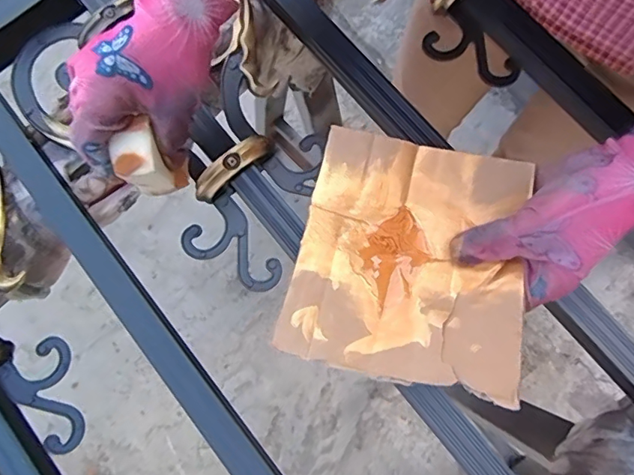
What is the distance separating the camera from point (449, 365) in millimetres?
287

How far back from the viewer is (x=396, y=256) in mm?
324

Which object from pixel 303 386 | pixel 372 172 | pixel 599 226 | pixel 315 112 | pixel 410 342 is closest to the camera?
pixel 599 226

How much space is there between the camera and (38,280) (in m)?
0.470

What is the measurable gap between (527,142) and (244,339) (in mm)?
716

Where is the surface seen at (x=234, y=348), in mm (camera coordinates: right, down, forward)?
(-181, 245, 1114)

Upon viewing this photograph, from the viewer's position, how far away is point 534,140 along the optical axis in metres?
0.665

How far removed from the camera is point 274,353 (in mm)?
1099

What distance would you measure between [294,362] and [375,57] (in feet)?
2.451

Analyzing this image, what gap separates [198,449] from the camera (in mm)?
1072

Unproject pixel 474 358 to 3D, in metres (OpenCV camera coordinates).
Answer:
(0.090, 0.069, 0.287)

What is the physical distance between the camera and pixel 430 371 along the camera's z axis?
0.290m

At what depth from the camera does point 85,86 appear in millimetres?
311

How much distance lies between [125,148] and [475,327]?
0.250 metres

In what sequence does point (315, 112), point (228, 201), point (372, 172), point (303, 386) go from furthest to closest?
1. point (303, 386)
2. point (315, 112)
3. point (228, 201)
4. point (372, 172)

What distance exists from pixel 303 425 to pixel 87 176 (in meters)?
0.804

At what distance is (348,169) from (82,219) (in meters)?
0.272

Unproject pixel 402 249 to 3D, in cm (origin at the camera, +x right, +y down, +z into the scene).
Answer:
(5.5, 0.8, 32.6)

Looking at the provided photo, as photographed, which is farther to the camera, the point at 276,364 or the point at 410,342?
the point at 276,364

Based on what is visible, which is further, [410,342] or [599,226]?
[410,342]

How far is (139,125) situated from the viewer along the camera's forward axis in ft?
1.099

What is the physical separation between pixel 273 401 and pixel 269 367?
0.074 meters

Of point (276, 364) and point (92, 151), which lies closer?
point (92, 151)
